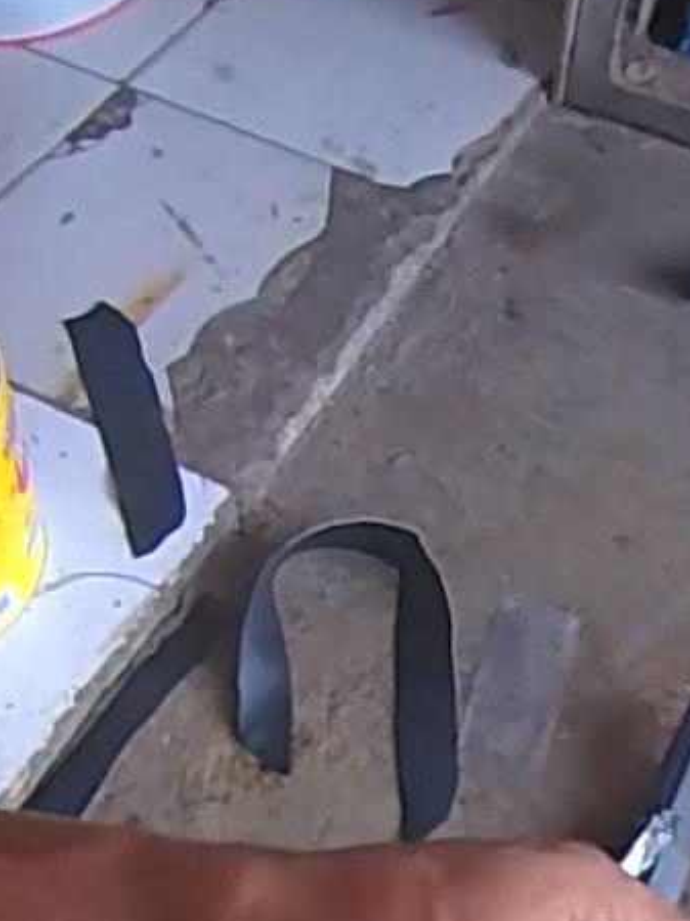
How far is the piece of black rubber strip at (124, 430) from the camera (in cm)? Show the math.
Opposite edges: (95, 305), (165, 542)
Real size ≈ 16.0 cm
Size in the image = √((165 - 95)² + (542 - 305)²) = 247 px
Focal length ≈ 1340 px
Depth = focal length · real size / size in the image = 1340 · 16.0 / 247 = 86.8 cm
